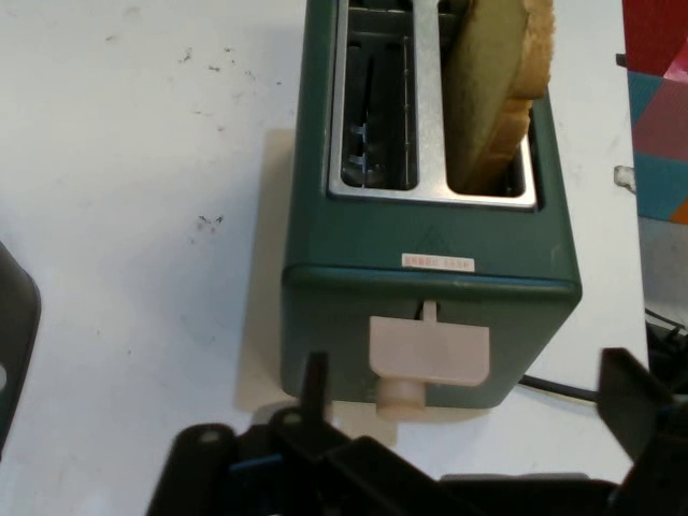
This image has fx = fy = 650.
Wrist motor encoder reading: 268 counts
Tell me whether the spot at pixel (653, 47) is closer to the camera than the bread @ (497, 87). Return a boolean. false
Which is further into the scene, the round knob @ (400, 399) or the spot at pixel (153, 482)? the spot at pixel (153, 482)
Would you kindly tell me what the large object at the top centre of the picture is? A green toaster.
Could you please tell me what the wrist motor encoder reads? 268 counts.
How far apart are the round knob @ (400, 399) and the spot at pixel (296, 296) in real space, point to point? approx. 3.1 inches
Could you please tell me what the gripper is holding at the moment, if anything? Nothing, it appears to be empty.
In this picture, how far from the camera is the pale lever @ (430, 348)? approx. 10.6 inches
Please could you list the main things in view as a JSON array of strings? ["toaster", "slice of bread", "white table", "black cable", "robot gripper", "dark object at the left edge", "multicoloured patterned surface"]
